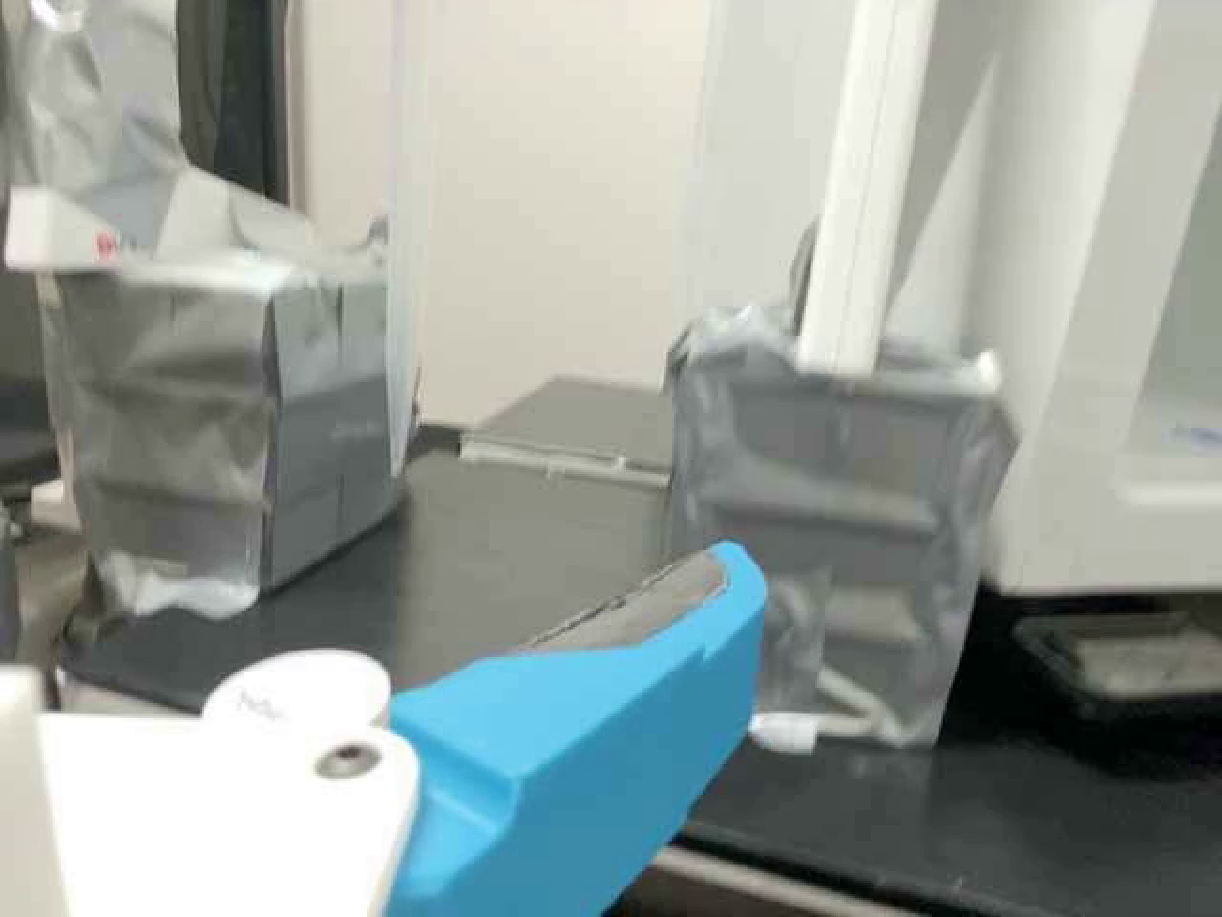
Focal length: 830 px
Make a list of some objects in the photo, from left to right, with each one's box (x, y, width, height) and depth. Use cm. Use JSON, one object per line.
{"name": "gray plastic bag", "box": [4, 0, 183, 191], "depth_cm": 27.6}
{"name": "gray box", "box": [44, 254, 355, 361], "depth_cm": 29.1}
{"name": "white plastic strip", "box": [388, 0, 57, 468], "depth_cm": 24.7}
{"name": "gray plastic bag", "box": [670, 304, 346, 443], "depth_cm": 23.4}
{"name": "white plastic strip", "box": [798, 0, 140, 376], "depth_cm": 21.0}
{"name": "white cabinet", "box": [968, 0, 254, 594], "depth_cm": 24.1}
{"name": "black tray", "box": [1012, 611, 210, 111], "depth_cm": 25.5}

